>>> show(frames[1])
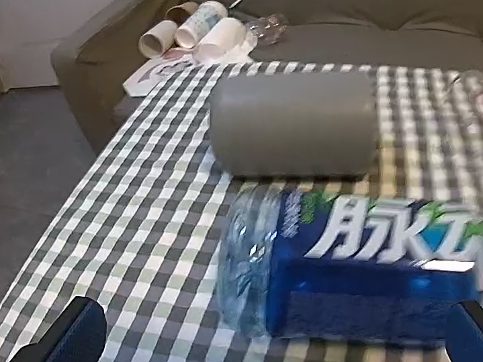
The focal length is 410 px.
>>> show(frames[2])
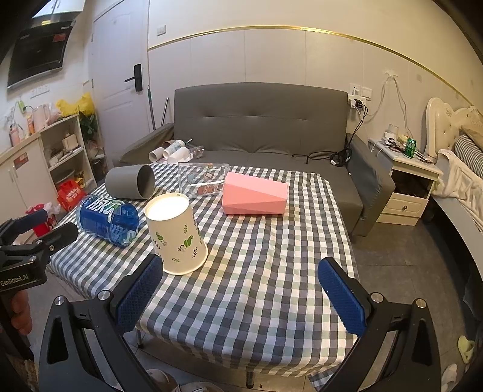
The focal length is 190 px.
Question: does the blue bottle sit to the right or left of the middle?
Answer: Left

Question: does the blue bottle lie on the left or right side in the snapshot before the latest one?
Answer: Right

